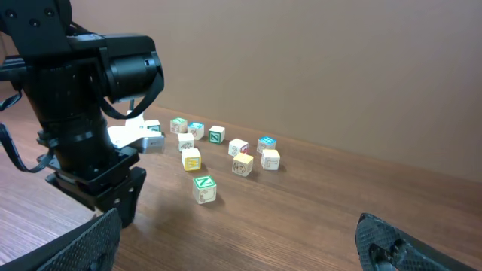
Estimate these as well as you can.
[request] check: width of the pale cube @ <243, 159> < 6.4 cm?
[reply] Yes
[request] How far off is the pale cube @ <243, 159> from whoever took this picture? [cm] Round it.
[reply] About 46 cm
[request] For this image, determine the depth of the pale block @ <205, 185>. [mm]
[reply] About 373 mm
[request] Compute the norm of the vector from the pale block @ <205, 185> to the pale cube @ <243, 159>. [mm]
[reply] About 110 mm
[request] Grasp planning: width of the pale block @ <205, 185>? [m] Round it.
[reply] About 0.03 m
